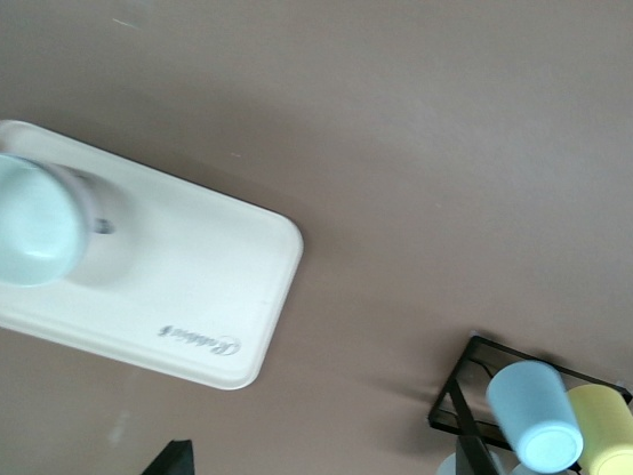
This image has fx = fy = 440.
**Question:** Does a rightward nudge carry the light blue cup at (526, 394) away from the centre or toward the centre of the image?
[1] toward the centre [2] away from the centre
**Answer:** [2]

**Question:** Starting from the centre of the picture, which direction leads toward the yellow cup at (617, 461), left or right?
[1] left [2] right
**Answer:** [2]

